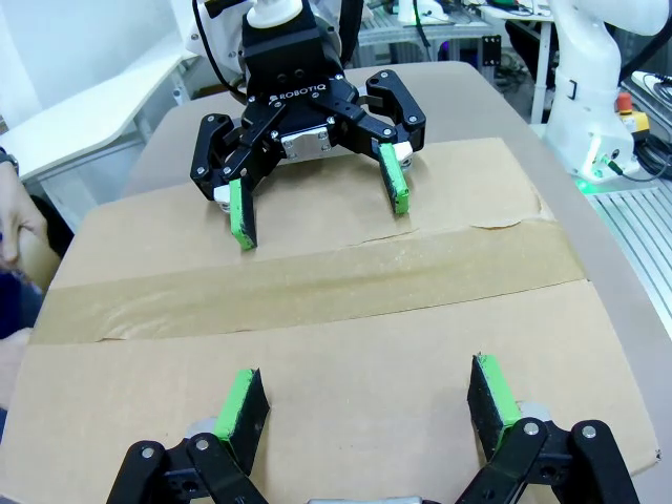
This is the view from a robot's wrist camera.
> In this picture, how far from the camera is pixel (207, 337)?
17.9 centimeters
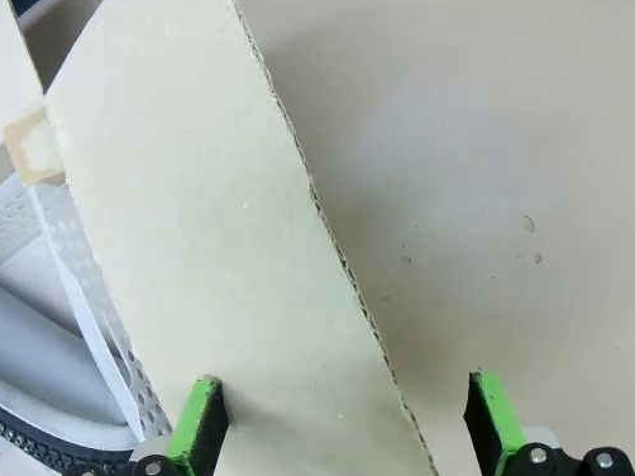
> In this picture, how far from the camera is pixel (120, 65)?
12.5 centimeters
